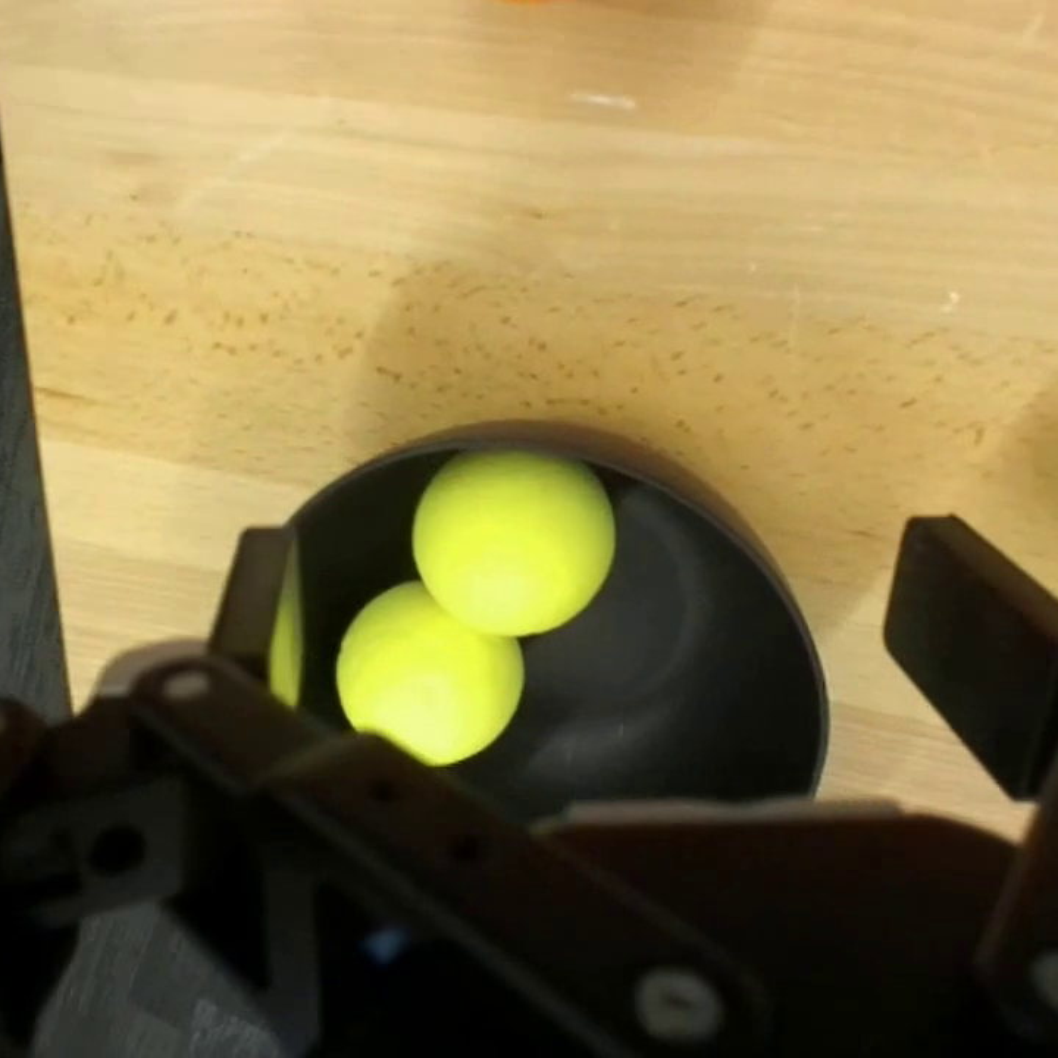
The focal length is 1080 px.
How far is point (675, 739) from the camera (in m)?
0.355
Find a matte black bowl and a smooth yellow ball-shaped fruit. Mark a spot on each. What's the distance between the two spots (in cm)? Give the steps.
Matte black bowl: at (673, 703), depth ≈ 35.5 cm
Smooth yellow ball-shaped fruit: at (431, 673), depth ≈ 31.7 cm
Offset across the image ≈ 8.1 cm
Depth offset = 35.5 - 31.7 = 3.8 cm
Total distance = √(offset across the image² + depth offset²) = √(8.1² + 3.8²) = 8.9 cm
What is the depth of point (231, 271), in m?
0.357
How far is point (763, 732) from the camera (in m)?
0.320
